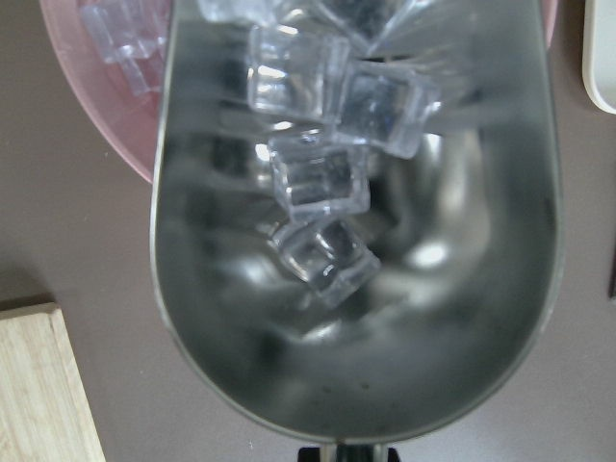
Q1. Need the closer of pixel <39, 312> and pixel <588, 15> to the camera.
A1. pixel <39, 312>

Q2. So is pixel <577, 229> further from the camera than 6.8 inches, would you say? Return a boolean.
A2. True

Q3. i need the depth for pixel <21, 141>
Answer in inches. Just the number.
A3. 9.3

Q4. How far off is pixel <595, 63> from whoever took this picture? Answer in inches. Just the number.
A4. 11.5

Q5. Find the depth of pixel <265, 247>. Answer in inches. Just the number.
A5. 5.0

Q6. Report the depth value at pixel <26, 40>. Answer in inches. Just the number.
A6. 8.9

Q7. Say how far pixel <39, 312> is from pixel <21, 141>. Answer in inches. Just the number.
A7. 3.6

